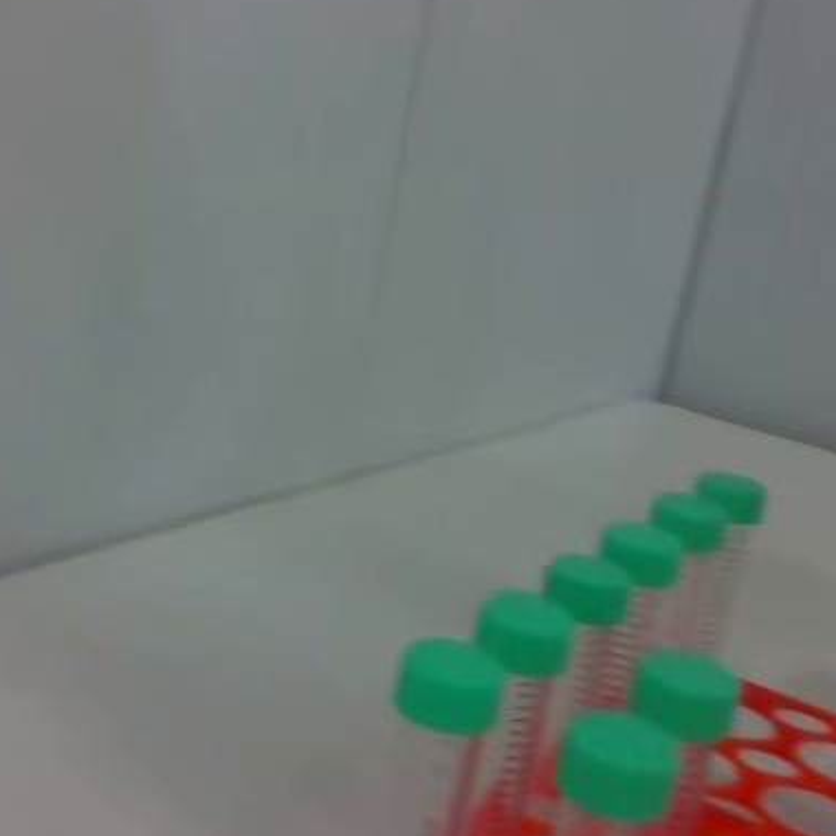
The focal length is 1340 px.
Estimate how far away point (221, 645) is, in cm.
52.2
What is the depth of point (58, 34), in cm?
49.1
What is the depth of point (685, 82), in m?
0.87
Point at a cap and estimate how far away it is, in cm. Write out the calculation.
Location: (619, 766)
Opposite edges: (564, 748), (675, 785)
Apparent size = √((675 - 564)² + (785 - 748)²) = 117 px
Actual size ≈ 2.0 cm
Distance from the camera = focal length · actual size / apparent size = 1340 · 2.0 / 117 = 22.9 cm
